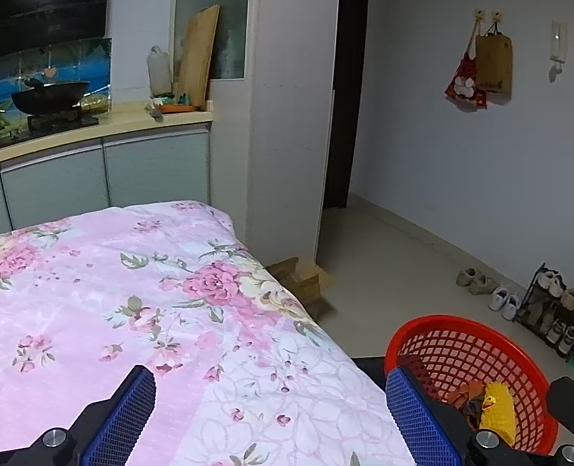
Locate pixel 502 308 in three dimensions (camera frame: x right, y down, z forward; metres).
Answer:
(1.154, 0.351, 1.488)

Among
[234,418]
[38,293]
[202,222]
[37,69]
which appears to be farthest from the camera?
[37,69]

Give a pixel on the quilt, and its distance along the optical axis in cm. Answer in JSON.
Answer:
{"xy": [105, 314], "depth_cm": 28.2}

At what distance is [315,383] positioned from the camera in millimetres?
237

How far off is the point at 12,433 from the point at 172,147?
3.506 ft

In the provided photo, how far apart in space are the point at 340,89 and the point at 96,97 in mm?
1556

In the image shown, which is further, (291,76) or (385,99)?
(385,99)

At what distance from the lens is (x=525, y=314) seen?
1378 millimetres

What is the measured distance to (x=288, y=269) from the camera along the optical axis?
1246 millimetres

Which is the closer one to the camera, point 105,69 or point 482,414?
point 482,414

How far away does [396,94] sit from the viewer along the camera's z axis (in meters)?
2.062

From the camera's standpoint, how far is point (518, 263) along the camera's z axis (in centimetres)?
159.4

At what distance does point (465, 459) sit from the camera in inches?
2.30

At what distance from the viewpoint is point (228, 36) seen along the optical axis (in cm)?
97.3

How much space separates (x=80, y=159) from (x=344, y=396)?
1.057m

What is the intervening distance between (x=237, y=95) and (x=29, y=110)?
2.612 feet

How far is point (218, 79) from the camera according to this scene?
3.424 feet

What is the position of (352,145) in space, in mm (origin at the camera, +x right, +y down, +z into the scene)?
(494, -662, 2442)
